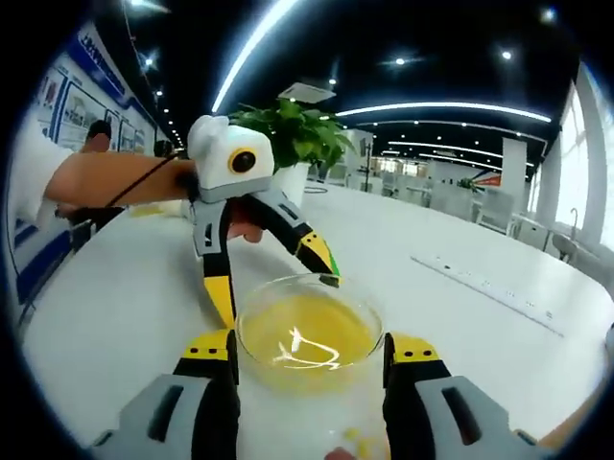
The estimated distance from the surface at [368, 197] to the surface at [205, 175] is 87.7 cm.
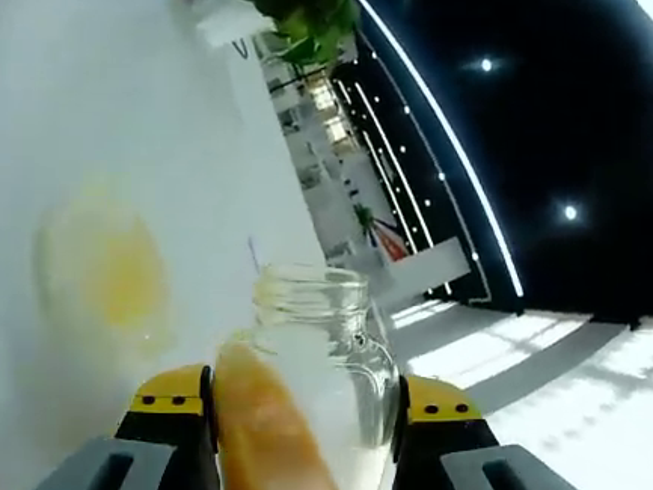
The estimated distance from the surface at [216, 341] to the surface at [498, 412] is 204.9 cm.
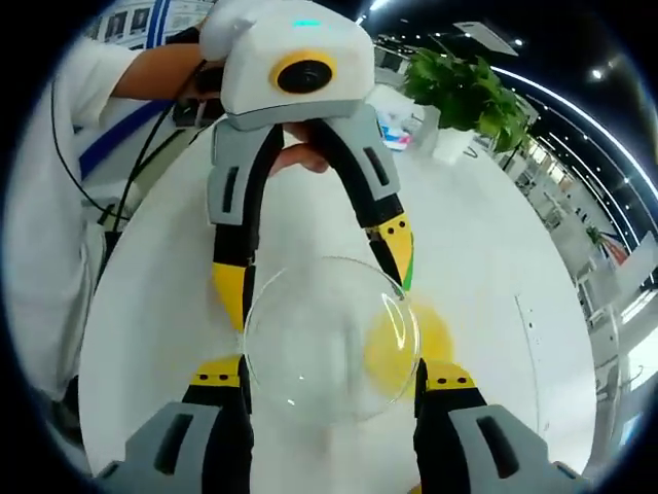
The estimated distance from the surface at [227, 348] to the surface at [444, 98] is 55.9 cm.
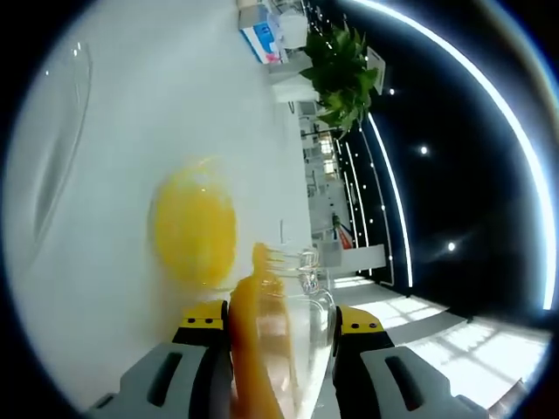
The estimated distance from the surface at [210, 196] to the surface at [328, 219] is 256.9 cm.
